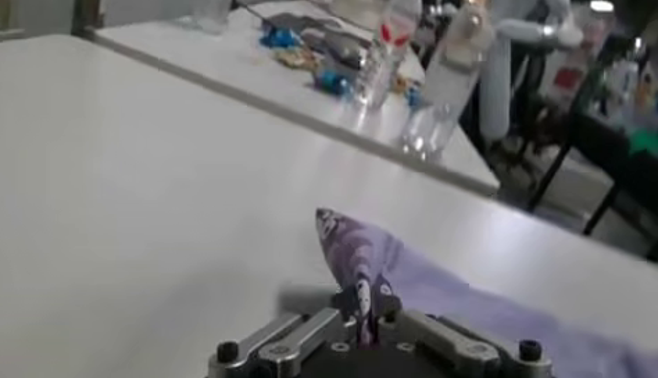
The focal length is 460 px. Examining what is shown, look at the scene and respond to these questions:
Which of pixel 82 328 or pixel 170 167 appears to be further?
pixel 170 167

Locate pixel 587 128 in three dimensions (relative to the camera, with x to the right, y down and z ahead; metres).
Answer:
(1.589, -0.370, 2.769)

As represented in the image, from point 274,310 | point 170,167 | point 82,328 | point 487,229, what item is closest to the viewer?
point 82,328

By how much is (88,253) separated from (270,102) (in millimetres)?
392

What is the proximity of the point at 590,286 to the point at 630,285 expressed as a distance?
0.079 metres

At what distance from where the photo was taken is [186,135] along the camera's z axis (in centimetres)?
42.6

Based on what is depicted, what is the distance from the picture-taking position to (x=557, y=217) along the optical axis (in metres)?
3.324

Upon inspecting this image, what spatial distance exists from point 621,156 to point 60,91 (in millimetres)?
2722

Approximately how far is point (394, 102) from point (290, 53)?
0.217 m

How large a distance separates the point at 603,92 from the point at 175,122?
6.336 meters

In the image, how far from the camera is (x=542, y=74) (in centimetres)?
385.3

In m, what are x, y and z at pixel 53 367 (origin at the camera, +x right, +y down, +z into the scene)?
(-0.114, 0.074, 0.190)

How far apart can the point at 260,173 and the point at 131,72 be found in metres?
0.217

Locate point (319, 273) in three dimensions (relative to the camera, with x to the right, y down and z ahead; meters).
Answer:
(-0.006, 0.057, 0.313)

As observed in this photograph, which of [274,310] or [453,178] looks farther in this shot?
[453,178]

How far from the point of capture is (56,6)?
0.654 metres

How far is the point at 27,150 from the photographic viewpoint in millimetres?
315

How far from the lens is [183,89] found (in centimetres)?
52.8

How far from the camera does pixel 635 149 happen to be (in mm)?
2336

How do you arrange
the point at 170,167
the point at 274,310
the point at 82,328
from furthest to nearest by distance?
the point at 170,167, the point at 274,310, the point at 82,328

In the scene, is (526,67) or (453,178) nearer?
(453,178)

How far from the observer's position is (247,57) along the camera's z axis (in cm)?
78.8

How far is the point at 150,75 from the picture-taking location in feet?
1.735
